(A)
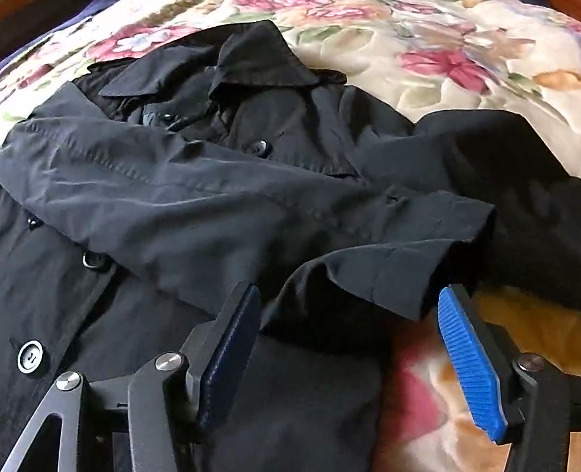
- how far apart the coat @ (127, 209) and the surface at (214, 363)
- 7.5 inches
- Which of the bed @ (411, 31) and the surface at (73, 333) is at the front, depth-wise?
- The surface at (73, 333)
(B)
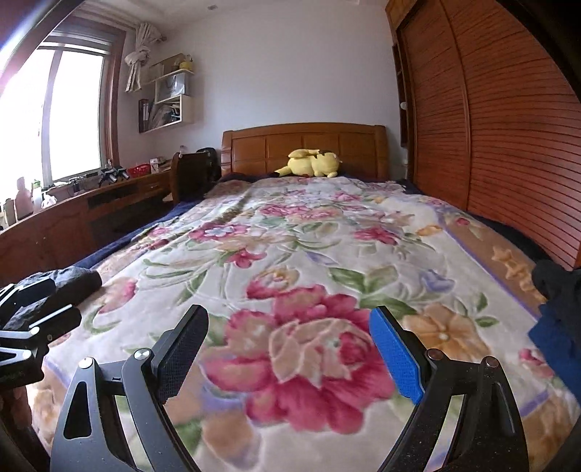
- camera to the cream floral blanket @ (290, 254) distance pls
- 21.2 inches
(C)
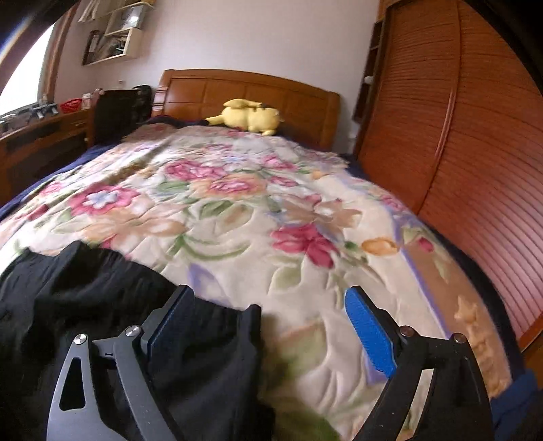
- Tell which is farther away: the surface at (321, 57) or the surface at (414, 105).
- The surface at (321, 57)
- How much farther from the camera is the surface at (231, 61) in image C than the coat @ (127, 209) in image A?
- 34.9 inches
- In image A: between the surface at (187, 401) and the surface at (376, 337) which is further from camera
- The surface at (376, 337)
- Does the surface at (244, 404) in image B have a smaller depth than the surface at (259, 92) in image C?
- Yep
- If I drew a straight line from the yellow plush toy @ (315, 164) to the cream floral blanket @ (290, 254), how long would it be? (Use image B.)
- 43.3 inches
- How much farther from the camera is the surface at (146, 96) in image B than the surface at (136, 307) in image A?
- 49.1 inches
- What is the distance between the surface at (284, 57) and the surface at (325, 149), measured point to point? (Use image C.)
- 30.2 inches
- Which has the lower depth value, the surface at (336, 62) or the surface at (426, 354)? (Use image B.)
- The surface at (426, 354)
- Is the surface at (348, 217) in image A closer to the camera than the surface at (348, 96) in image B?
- Yep
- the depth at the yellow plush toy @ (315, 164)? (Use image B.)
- 57.5 inches
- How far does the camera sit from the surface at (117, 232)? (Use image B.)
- 47.3 inches
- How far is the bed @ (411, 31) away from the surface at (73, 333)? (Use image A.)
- 26.9 inches
